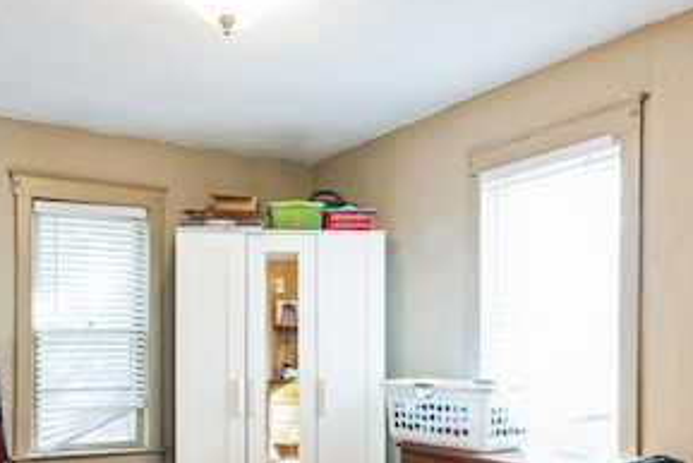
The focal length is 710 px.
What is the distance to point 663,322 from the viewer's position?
9.96 feet

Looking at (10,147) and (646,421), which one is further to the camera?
(10,147)

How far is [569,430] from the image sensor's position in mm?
3297

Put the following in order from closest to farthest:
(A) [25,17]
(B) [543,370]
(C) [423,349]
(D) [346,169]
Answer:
(A) [25,17], (B) [543,370], (C) [423,349], (D) [346,169]

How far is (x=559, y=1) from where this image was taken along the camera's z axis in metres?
2.98

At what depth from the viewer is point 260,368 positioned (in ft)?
12.7

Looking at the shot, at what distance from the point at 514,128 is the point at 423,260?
87 centimetres

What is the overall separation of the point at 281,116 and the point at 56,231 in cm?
148

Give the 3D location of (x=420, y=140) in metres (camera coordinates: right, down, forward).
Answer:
(0.39, -0.49, 4.29)

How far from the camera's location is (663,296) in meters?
3.05

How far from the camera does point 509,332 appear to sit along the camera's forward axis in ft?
11.9

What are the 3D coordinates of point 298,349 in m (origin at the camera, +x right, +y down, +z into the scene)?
(-0.27, 0.66, 3.89)

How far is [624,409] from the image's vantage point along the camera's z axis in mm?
3085

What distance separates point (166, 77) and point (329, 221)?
1201 millimetres

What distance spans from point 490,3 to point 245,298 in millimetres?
1882

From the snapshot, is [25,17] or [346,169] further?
[346,169]

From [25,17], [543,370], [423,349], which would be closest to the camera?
[25,17]

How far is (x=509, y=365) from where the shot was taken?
3.58 meters

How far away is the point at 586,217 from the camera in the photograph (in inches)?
133

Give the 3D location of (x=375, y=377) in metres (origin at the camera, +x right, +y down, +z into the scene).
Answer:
(0.15, 0.83, 3.98)

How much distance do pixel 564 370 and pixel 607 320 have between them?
304mm

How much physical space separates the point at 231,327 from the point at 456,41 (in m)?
1.80
